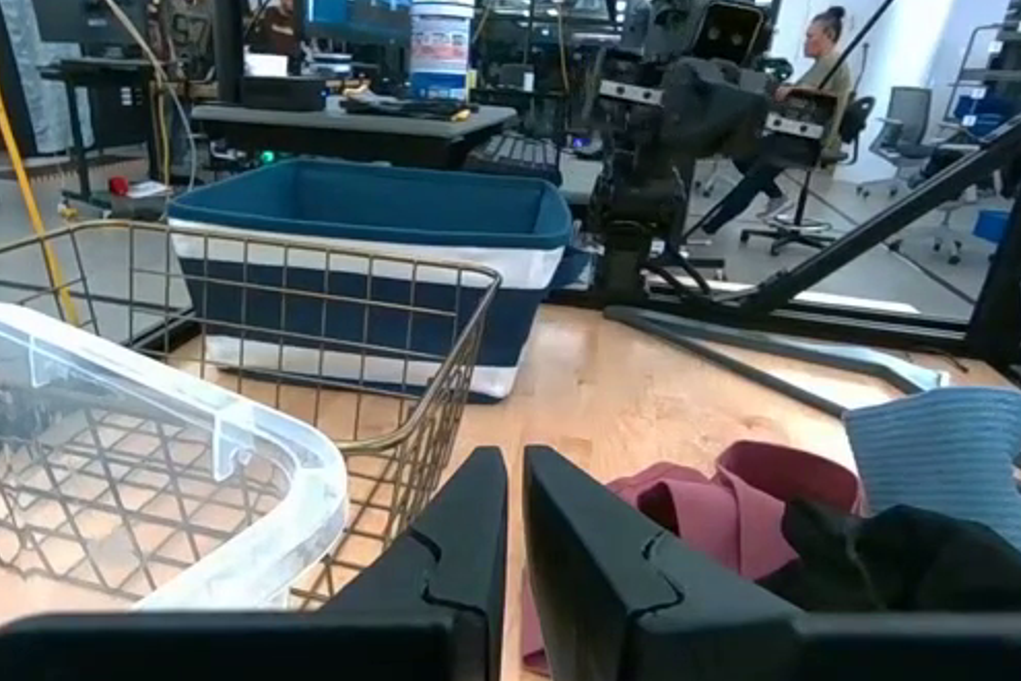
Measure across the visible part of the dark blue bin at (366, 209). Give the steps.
True size ≈ 25.7 cm
Edges: (177, 256), (545, 291)
Size in pixels = √((545 - 177)² + (291 - 256)²) = 370 px
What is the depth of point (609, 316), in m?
0.699
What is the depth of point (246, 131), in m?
1.132
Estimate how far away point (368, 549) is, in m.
0.344
